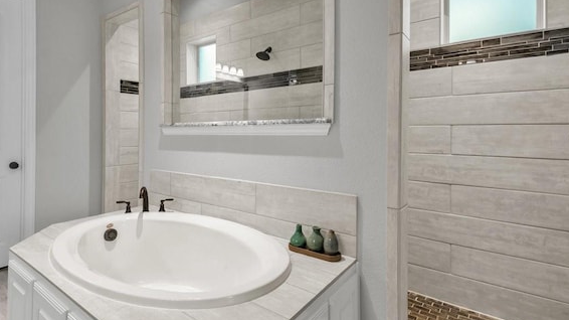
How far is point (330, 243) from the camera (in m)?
1.503
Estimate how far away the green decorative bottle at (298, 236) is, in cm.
158.9
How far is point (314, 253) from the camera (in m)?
1.498
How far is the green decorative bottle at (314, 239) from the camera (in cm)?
152.9
